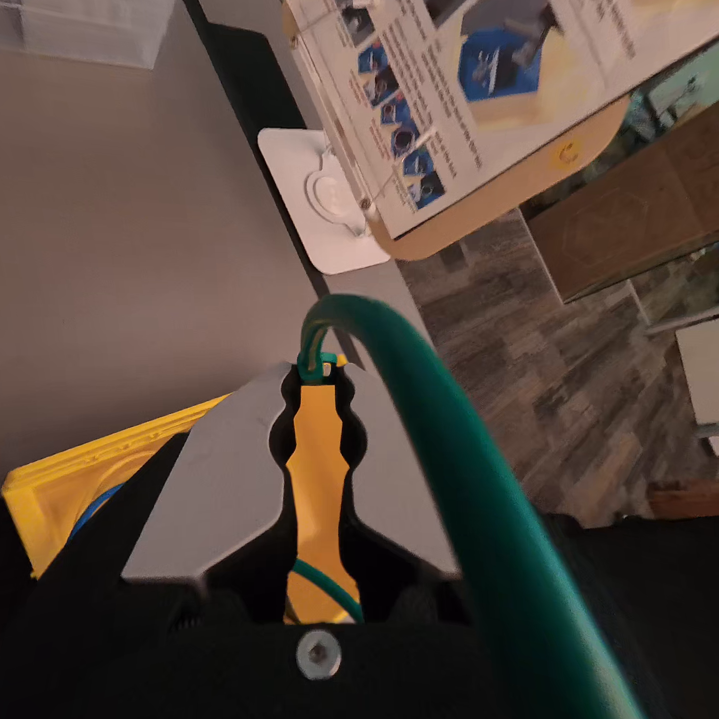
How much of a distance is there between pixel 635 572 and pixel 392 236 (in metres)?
0.70

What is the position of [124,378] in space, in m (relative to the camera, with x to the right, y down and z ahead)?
(-0.233, 0.020, 0.352)

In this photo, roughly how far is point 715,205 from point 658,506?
5.621 feet

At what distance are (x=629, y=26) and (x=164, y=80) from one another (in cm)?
48.2

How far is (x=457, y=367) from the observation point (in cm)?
181.8

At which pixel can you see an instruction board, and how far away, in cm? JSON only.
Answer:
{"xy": [483, 60], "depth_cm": 37.4}

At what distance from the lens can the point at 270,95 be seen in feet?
1.93

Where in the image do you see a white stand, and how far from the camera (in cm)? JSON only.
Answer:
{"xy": [322, 211], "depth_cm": 56.9}

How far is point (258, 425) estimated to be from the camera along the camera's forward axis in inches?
3.73

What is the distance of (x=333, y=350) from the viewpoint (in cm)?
51.6

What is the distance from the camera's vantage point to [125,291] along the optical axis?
378 millimetres

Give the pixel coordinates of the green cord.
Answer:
[458,476]

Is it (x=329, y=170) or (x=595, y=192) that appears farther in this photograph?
(x=595, y=192)

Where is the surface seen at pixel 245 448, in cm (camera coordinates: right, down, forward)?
(-2.8, 2.2, 8.7)

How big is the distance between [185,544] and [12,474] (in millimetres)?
239

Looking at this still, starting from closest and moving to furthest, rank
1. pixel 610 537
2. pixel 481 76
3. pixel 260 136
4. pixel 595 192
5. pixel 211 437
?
pixel 211 437 < pixel 481 76 < pixel 260 136 < pixel 610 537 < pixel 595 192

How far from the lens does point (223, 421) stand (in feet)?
0.31

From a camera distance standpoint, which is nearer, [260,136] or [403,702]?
[403,702]

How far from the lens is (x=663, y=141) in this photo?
2147 millimetres

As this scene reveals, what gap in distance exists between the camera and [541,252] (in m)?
2.66
